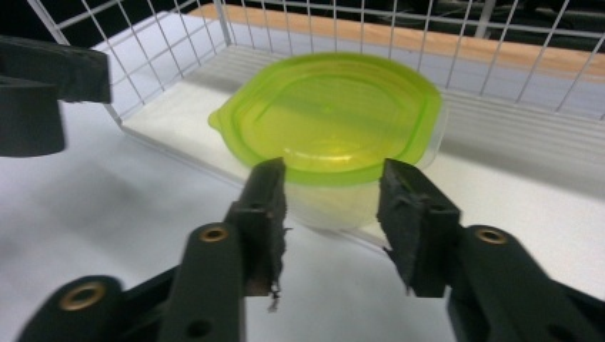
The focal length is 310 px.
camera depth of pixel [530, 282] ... 5.5 centimeters
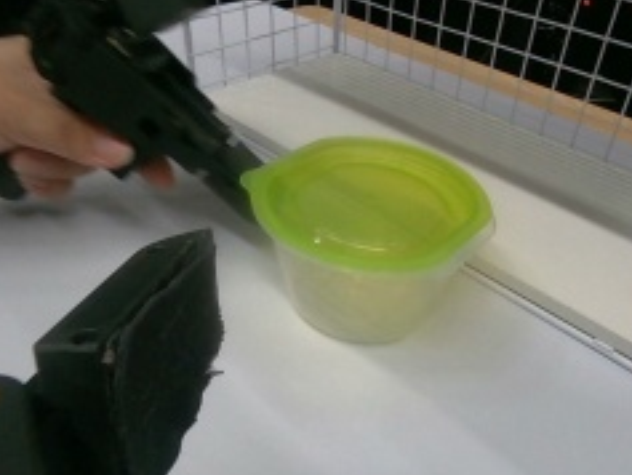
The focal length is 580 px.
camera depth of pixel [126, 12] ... 27.2 centimeters
